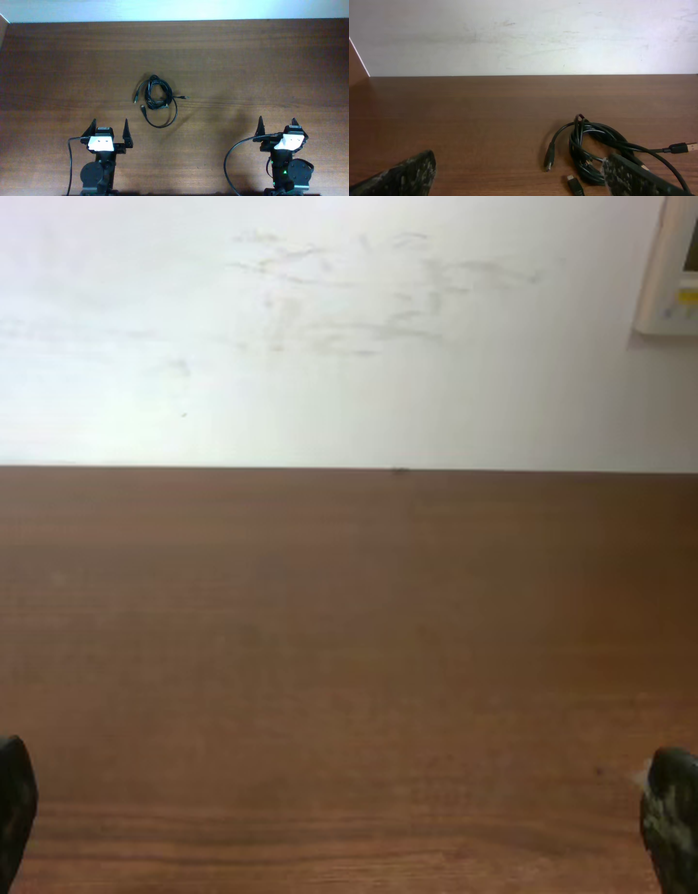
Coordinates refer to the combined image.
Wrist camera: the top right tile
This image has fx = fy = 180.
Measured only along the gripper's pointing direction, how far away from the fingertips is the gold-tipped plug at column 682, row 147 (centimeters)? ~17.4 centimeters.
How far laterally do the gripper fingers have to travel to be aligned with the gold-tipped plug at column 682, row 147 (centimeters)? 28.5 centimeters right.
